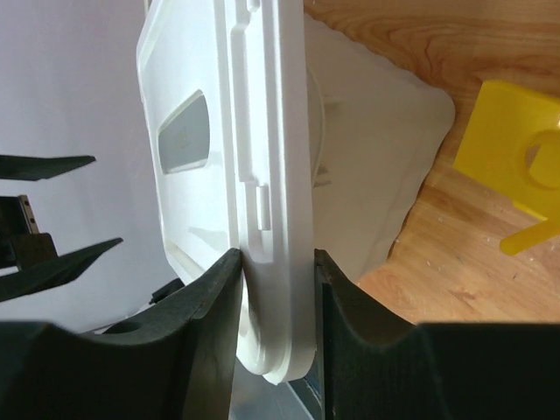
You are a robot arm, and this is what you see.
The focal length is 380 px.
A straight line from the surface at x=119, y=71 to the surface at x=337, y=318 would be 0.717 meters long.
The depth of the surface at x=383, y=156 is 0.243 meters.
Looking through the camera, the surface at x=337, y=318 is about 0.085 meters away.
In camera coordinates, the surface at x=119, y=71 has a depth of 0.677 meters.
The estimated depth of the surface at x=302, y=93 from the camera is 0.123 meters.
